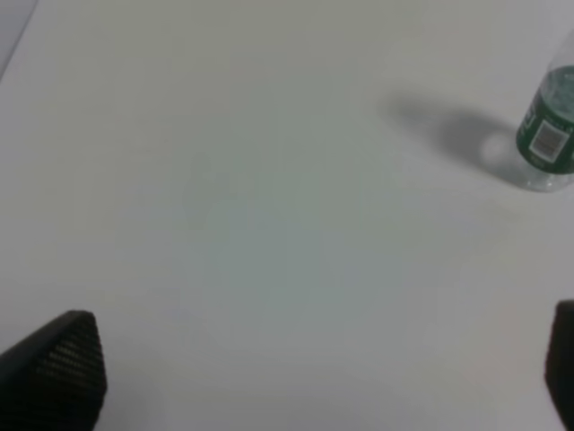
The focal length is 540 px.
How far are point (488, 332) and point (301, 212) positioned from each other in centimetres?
15.4

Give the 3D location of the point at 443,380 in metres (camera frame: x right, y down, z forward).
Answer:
(0.095, 0.102, 0.333)

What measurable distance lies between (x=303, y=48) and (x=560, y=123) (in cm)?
26.8

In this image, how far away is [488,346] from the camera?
1.134ft

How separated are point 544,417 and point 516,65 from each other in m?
0.335

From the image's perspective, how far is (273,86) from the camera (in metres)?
0.510

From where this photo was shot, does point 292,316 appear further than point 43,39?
No

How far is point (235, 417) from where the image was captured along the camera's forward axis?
320 millimetres

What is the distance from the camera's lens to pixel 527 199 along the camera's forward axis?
419 mm

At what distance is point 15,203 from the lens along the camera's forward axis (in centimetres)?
42.6

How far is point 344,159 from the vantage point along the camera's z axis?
1.473 ft

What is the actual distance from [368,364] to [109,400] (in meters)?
0.157

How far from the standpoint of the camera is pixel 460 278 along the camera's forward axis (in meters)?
0.376

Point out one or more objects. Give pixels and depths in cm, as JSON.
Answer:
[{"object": "bottle", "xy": [549, 135], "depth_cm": 37.0}]

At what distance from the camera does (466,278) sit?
1.234ft

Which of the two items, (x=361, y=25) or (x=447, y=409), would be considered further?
(x=361, y=25)

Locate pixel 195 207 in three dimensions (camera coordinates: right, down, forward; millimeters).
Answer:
(-69, -3, 420)
